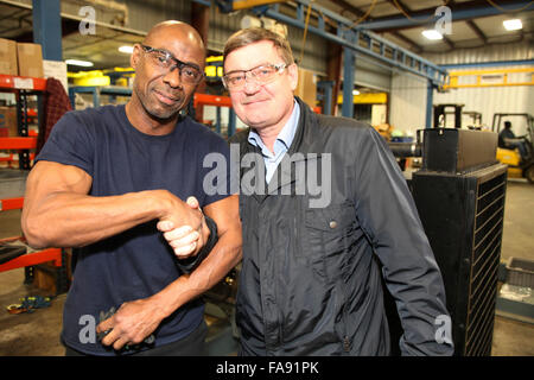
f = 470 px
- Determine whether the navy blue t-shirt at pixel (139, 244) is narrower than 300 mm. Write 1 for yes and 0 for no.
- 0
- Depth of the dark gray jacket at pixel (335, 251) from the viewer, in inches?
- 40.7 in.
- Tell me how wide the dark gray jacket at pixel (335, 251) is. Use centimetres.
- 56.2 cm.
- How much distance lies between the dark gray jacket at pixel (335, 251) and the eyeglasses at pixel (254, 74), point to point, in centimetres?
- 45.9 cm.
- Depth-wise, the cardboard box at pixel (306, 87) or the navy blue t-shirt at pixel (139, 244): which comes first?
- The navy blue t-shirt.
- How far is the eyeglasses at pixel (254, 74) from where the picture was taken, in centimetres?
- 112.6 cm.
